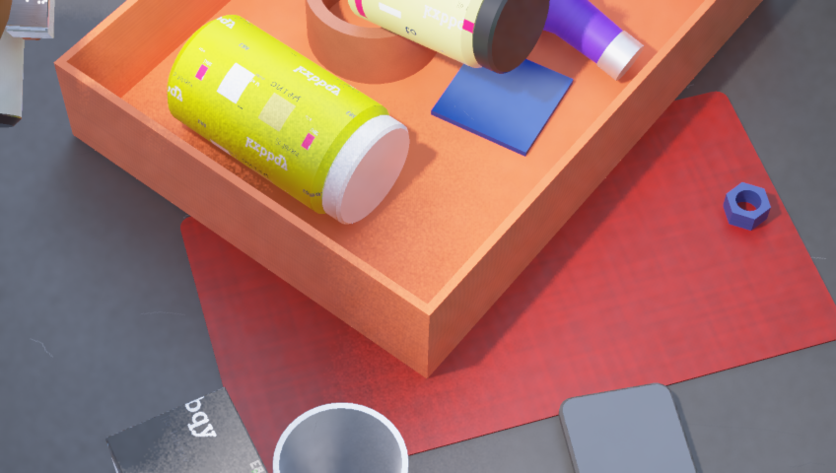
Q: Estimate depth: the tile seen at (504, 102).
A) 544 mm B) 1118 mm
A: B) 1118 mm
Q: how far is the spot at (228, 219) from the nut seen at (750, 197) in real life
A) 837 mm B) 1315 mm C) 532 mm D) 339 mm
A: D) 339 mm
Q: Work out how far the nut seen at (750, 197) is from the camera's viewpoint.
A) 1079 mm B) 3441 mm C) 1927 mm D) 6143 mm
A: A) 1079 mm
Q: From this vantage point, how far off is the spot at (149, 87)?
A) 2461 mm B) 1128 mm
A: B) 1128 mm
